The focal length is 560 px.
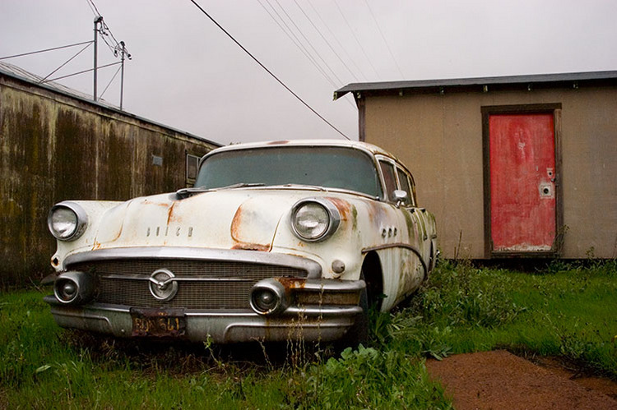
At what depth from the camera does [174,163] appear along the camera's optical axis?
387 inches

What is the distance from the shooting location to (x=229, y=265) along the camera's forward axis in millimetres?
2773

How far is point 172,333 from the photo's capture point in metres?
2.75

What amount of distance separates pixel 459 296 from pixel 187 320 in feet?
8.61

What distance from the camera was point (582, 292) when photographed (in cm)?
554

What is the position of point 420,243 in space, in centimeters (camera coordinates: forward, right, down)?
(471, 95, 33)

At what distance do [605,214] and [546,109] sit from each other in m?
1.70

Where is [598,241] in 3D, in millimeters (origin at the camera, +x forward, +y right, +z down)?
(7789, 4047, 517)

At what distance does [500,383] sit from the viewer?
2.74m

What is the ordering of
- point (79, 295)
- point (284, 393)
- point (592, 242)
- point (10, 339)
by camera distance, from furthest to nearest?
point (592, 242) > point (10, 339) > point (79, 295) > point (284, 393)

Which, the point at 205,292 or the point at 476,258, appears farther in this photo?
the point at 476,258

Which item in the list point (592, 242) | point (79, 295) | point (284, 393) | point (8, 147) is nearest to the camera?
point (284, 393)

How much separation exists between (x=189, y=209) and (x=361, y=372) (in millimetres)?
1251

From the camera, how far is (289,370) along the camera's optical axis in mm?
2820

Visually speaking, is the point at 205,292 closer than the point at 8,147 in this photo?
Yes

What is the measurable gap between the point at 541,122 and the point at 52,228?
276 inches

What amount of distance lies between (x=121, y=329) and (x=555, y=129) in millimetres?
7020

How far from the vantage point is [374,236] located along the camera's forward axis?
3189 millimetres

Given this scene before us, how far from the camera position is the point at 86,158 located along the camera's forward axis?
25.0 ft

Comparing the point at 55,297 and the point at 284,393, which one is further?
the point at 55,297

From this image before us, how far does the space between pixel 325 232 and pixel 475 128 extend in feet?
20.1

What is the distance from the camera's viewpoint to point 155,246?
9.46 ft

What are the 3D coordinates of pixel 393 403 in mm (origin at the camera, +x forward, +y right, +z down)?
(2369, 361, 842)
